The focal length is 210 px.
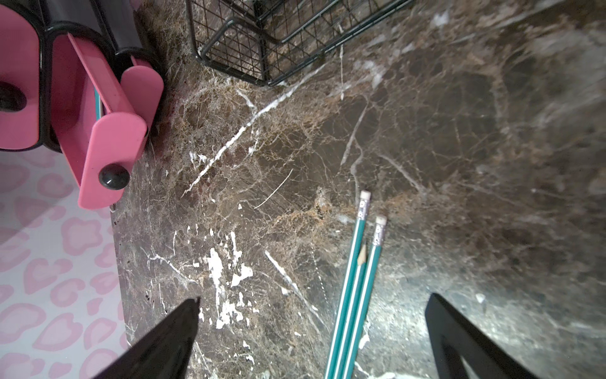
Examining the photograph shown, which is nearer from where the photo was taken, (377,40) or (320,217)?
(377,40)

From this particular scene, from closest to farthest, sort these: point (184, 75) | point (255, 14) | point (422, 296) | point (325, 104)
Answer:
point (422, 296)
point (325, 104)
point (255, 14)
point (184, 75)

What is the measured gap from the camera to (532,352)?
113mm

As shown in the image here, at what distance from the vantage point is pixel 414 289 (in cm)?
14.5

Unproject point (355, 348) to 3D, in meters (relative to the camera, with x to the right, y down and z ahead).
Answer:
(0.045, 0.119, 0.171)

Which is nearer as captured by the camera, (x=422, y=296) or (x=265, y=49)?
(x=422, y=296)

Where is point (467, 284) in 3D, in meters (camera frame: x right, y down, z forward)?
(0.101, 0.052, 0.127)

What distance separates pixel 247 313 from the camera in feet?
0.831

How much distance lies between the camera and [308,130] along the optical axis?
0.611 ft

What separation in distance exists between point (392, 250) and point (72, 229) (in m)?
0.757

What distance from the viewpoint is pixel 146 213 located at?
420mm

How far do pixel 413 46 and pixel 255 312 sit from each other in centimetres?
27.2

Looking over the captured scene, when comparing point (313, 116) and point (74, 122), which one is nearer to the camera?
point (313, 116)

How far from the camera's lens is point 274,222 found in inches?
8.57

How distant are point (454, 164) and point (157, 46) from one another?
44.3 centimetres

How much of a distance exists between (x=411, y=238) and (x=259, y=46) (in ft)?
0.685

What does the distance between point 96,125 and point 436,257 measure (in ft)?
1.083

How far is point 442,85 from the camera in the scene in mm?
128

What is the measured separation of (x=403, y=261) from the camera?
14.8 cm

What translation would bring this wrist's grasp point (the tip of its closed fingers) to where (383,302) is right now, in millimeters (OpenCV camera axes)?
(57, 27, 64)

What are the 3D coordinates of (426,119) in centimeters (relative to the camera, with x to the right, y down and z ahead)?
(8.0, -4.2, 13.4)

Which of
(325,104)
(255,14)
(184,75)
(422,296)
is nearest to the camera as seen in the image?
(422,296)

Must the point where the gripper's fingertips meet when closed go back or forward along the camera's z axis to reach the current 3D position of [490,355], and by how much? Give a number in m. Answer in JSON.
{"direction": "back", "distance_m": 0.037}

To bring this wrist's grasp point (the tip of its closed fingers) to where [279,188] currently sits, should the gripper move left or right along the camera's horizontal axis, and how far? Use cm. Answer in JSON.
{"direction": "left", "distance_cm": 2.5}

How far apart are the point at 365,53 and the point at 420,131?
0.066 m

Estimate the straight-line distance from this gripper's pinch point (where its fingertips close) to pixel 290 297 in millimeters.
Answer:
127

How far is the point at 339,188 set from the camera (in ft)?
0.566
